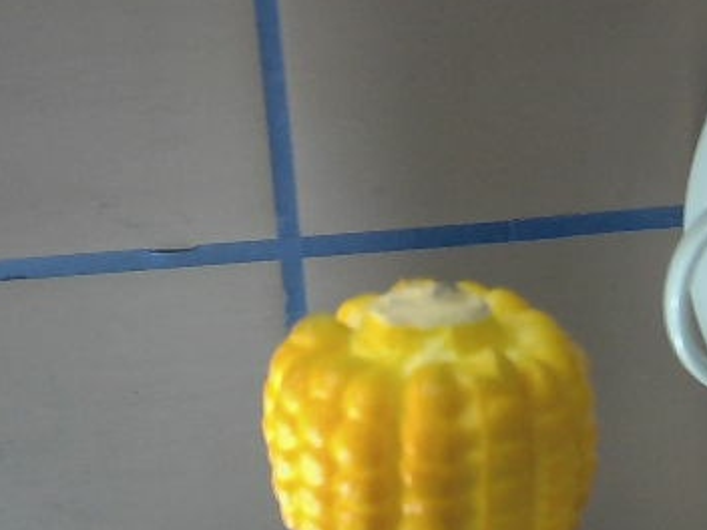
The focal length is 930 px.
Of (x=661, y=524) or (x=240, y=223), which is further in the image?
(x=661, y=524)

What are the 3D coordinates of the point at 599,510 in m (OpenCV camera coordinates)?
(0.118, 0.118, 0.448)

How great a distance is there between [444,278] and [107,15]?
0.602 ft

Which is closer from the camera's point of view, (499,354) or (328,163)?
(499,354)

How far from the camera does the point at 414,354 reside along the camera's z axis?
0.436 feet

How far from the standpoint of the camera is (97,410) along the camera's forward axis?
1.453 feet

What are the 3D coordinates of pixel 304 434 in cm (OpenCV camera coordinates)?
(-0.7, 2.4, 13.3)

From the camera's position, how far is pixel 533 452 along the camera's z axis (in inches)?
5.10

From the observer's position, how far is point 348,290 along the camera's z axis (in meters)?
0.420

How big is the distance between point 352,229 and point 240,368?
8.5 cm

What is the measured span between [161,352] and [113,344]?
0.023 meters

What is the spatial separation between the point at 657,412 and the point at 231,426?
7.84 inches

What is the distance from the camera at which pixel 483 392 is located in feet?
0.415

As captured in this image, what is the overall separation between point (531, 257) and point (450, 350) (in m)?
0.286

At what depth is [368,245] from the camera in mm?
413

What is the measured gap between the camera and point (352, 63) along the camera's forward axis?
1.276ft

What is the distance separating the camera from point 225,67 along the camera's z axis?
39.2 centimetres

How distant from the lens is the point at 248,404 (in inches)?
17.27

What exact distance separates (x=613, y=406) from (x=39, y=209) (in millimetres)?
276

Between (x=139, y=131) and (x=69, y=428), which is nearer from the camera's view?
(x=139, y=131)

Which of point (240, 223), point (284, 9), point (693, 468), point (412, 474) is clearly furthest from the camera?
point (693, 468)

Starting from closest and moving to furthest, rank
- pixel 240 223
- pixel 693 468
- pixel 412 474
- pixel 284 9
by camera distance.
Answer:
pixel 412 474 → pixel 284 9 → pixel 240 223 → pixel 693 468

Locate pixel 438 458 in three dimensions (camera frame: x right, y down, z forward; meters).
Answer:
(0.011, 0.026, 0.125)
